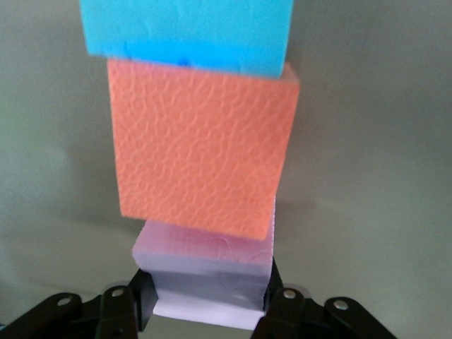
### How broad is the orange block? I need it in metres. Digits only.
0.059

